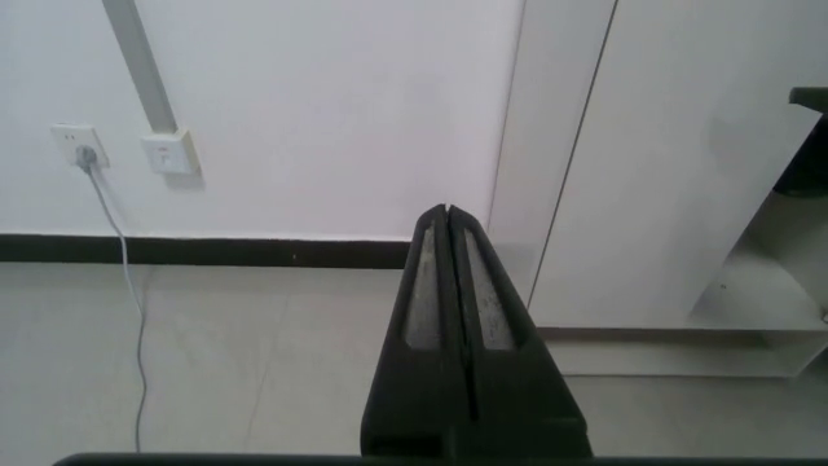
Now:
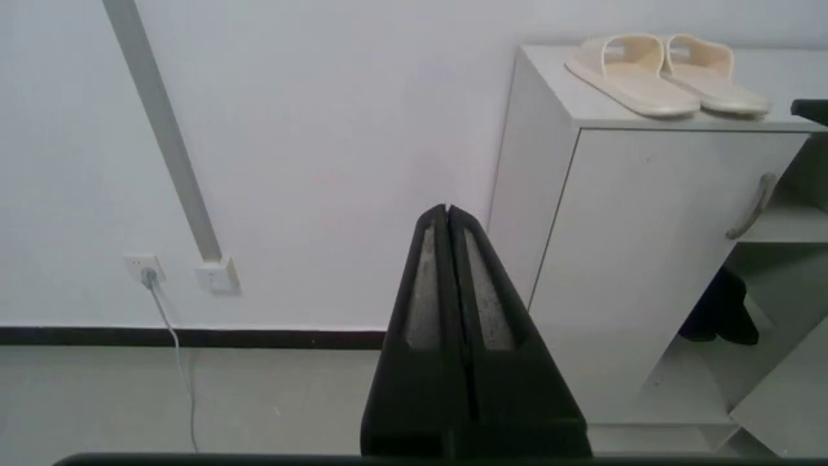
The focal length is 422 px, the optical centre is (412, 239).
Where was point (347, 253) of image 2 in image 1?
[332, 121]
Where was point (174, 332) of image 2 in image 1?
[124, 241]
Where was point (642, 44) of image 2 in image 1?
out of view
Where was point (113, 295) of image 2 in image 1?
[45, 189]
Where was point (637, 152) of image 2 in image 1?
out of view
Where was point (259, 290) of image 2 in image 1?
[225, 180]
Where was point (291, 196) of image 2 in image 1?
[259, 32]
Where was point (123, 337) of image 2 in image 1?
[63, 250]
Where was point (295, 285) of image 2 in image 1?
[269, 171]
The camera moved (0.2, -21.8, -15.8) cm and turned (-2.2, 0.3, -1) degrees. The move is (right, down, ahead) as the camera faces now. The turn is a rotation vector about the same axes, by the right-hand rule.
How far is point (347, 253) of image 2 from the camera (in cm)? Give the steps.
Match in image 1: (332, 121)
Lens distortion: small
Without the rotation = (332, 121) rotated by (2.2, -0.3, 1) degrees = (331, 102)
Disparity in y = 102 − 253 = -151 px
Pixels from centre = 102 − 239 = -137 px
Depth = (focal length × move down − pixels from centre × move ahead) ÷ disparity = (422 × (-21.8) − (-137) × (-15.8)) ÷ (-151) = (-9199.6 − 2164.6) ÷ (-151) = -11364.2 ÷ (-151) = 75.3 cm
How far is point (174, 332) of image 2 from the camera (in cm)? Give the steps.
Match in image 1: (124, 241)
Lens distortion: small
Without the rotation = (124, 241) rotated by (2.2, -0.3, 1) degrees = (121, 220)
Disparity in y = 220 − 332 = -112 px
Pixels from centre = 220 − 239 = -19 px
Depth = (focal length × move down − pixels from centre × move ahead) ÷ disparity = (422 × (-21.8) − (-19) × (-15.8)) ÷ (-112) = (-9199.6 − 300.2) ÷ (-112) = -9499.8 ÷ (-112) = 84.8 cm
